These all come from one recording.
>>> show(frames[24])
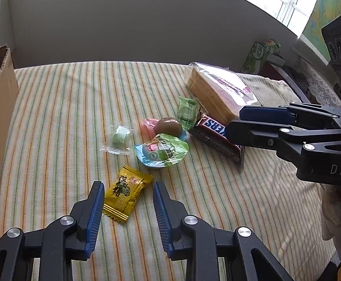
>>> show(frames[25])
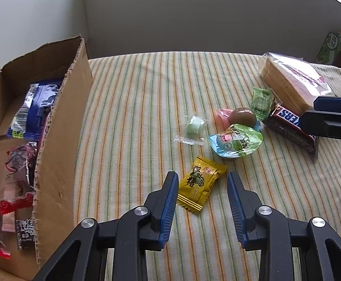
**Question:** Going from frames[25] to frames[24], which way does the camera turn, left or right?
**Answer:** right

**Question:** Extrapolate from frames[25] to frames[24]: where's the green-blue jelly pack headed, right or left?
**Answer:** left

